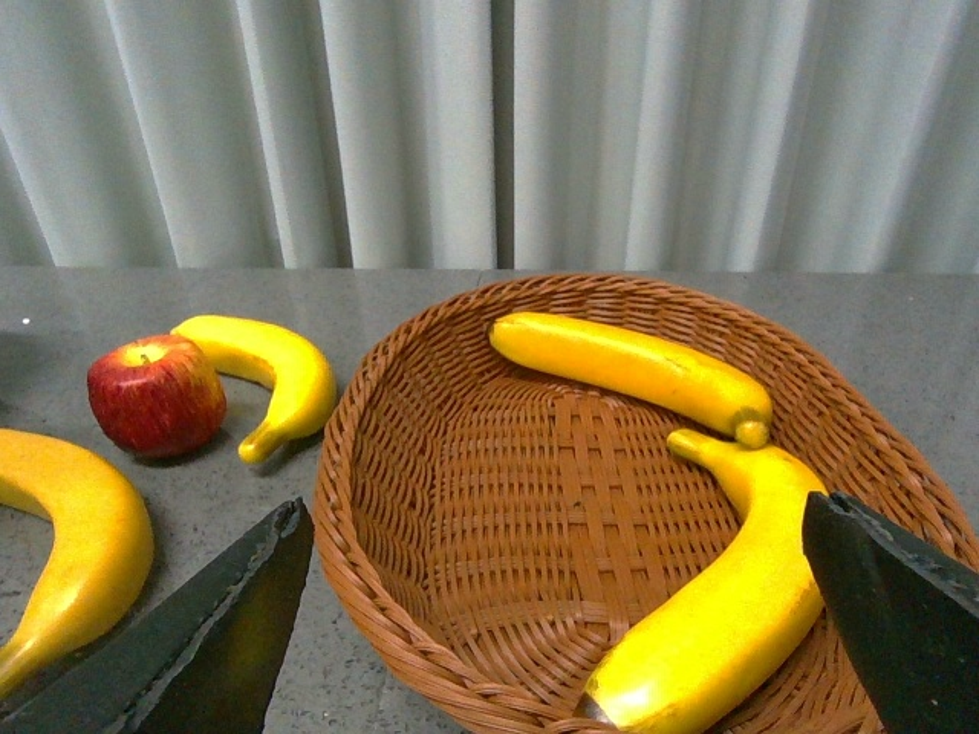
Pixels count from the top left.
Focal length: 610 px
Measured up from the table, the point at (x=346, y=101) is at 165 millimeters.
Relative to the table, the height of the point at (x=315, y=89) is 173 millimeters.
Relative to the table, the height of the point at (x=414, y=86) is 176 millimeters.
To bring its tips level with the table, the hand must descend 163 millimeters.
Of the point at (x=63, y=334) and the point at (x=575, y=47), the point at (x=63, y=334) is lower.
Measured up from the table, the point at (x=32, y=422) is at 0 millimeters.
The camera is 233 millimeters above the table.
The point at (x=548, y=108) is 158 millimeters above the table.
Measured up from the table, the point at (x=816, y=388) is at 61 millimeters.
